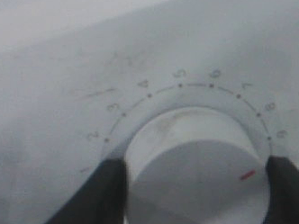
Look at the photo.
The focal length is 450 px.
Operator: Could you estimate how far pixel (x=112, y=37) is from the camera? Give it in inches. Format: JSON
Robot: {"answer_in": 4.4}
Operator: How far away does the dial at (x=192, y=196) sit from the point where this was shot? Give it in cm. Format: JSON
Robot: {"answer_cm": 10.5}
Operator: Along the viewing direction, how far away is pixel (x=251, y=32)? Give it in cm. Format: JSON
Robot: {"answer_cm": 11.5}
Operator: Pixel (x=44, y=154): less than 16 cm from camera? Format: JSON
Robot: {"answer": true}
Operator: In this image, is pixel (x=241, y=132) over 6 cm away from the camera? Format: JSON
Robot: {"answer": true}
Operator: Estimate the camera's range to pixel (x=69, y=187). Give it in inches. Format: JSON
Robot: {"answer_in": 5.1}
